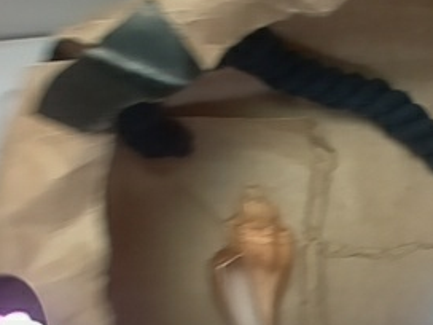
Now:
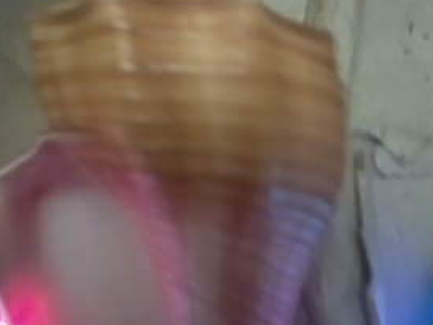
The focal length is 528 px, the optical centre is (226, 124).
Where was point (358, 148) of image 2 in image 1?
[321, 248]
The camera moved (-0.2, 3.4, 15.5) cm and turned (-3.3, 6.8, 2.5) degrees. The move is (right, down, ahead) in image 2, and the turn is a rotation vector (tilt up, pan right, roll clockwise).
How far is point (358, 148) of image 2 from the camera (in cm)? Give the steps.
Match in image 1: (321, 248)
Lens distortion: small
Corrected for the turn = (321, 248) rotated by (3.3, -6.8, -2.5) degrees = (261, 212)
Disparity in x = 261 - 358 = -97 px
Pixels from centre = 261 - 226 = 35 px
Depth = (focal length * move right - pixels from centre * move ahead) / disparity = (528 * (-0.2) - 35 * 15.5) / (-97) = (-105.6 - 542.5) / (-97) = -648.1 / (-97) = 6.7 cm
